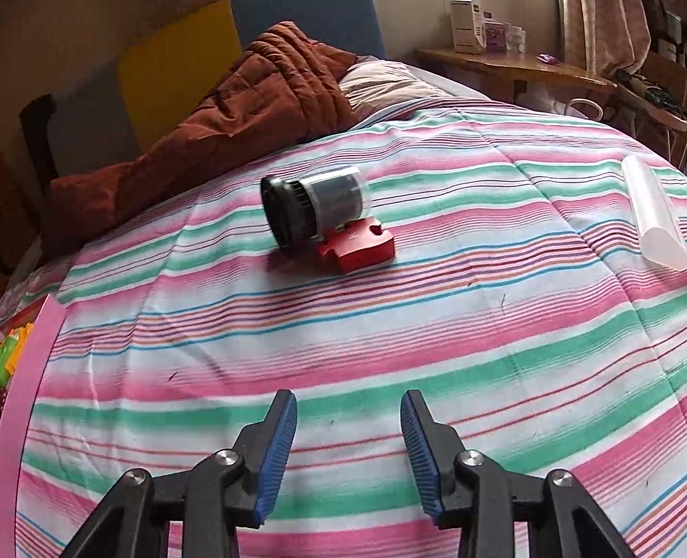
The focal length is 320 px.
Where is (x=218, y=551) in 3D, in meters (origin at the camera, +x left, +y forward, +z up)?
(0.025, 0.040, -0.052)

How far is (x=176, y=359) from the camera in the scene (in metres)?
0.173

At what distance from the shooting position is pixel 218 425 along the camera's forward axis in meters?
0.137

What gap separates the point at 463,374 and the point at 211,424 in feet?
0.417

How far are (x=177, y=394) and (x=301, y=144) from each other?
319mm

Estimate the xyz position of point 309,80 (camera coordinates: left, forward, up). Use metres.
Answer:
(0.047, 0.376, 0.278)

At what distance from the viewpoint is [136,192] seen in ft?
1.055

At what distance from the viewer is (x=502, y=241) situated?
0.190 m

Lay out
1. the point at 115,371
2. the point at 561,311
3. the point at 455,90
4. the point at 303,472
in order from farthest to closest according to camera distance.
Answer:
the point at 455,90
the point at 115,371
the point at 561,311
the point at 303,472

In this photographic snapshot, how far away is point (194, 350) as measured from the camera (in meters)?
0.174

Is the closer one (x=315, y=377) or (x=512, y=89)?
(x=315, y=377)

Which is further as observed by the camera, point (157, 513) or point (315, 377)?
point (315, 377)

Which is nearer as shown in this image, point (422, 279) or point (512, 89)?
point (422, 279)

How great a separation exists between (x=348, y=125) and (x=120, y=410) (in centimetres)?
40.6

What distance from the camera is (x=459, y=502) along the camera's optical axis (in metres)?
0.058

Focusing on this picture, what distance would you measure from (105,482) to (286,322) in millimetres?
153

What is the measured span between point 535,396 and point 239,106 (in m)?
0.443

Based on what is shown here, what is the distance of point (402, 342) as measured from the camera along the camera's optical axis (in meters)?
0.154

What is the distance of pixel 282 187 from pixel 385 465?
0.535ft

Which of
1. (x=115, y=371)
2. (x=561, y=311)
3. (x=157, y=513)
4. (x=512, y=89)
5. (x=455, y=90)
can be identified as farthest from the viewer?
(x=512, y=89)

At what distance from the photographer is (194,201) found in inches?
12.51

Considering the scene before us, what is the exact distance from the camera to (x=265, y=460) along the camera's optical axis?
0.073 m

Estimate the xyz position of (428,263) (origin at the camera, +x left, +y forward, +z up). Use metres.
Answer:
(-0.052, 0.189, 0.010)
